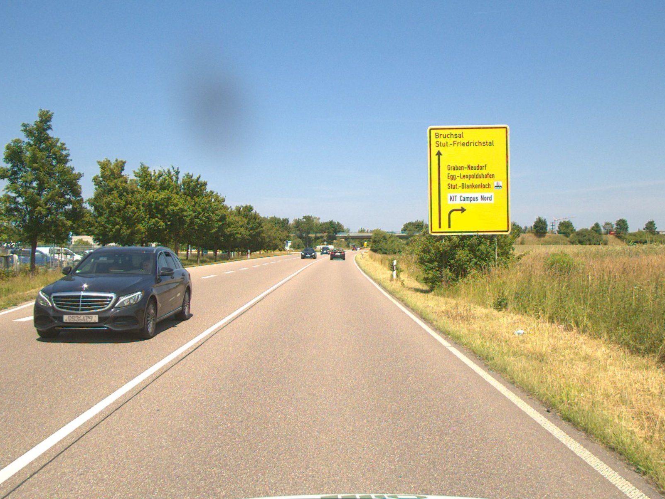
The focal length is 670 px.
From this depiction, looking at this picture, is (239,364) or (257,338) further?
(257,338)

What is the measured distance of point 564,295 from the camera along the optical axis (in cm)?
1323

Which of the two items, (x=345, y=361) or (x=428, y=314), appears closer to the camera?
(x=345, y=361)

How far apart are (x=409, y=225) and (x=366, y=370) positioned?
1466 centimetres

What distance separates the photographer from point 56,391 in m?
7.05

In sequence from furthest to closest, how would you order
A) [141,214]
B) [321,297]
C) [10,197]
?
[141,214], [10,197], [321,297]

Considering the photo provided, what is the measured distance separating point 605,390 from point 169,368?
5.07m

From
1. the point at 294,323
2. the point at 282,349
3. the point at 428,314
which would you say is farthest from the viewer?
the point at 428,314

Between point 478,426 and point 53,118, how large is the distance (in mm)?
33986

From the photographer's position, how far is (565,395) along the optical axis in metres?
6.65

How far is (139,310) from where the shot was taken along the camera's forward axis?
11.8m

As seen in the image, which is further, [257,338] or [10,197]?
[10,197]

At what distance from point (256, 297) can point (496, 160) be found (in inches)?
372

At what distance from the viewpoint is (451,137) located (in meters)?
22.8

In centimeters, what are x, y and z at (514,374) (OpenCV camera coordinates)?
(218, 142, 802)

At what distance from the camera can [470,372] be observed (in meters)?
8.34

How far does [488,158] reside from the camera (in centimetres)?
2274

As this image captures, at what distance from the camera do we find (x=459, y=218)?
22.8 meters

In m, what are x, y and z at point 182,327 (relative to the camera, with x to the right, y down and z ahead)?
(-2.79, 1.38, 12.53)

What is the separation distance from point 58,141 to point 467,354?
30.9m

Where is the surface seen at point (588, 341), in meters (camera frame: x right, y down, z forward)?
(4.05, 1.38, 10.59)

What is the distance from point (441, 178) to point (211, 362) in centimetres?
1544

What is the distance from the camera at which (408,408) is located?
6.36 m
